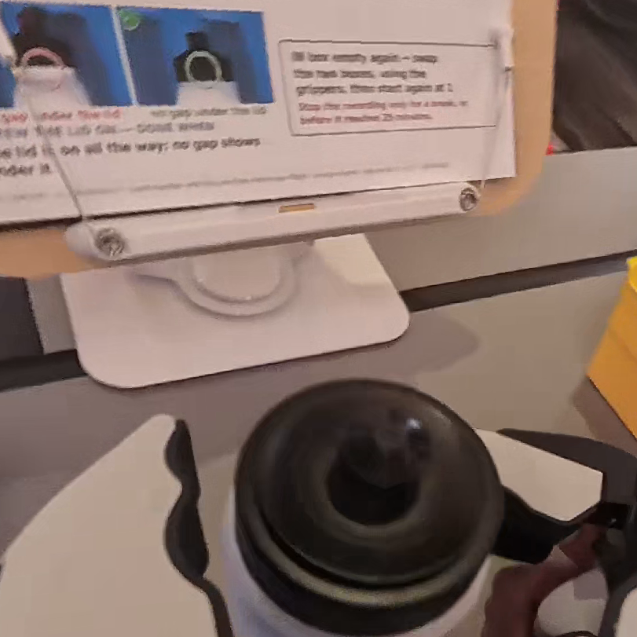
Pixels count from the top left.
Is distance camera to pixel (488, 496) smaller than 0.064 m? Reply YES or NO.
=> NO
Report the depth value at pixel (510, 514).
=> roughly 0.195 m
